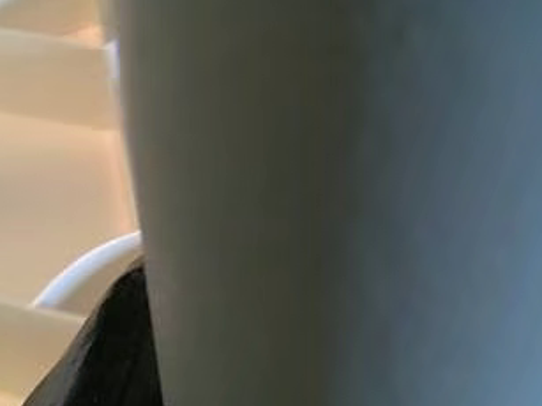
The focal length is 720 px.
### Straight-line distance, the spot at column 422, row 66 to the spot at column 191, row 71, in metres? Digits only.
0.017

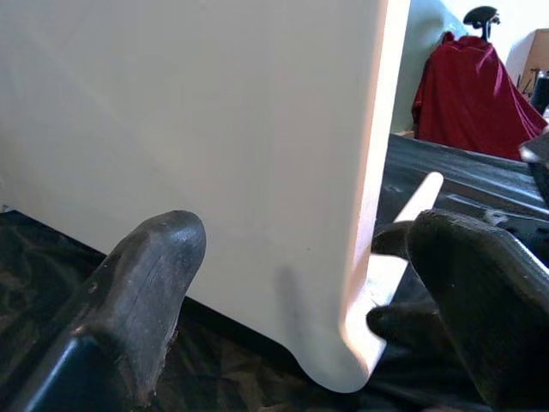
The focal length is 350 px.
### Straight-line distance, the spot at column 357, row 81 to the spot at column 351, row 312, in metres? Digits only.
0.120

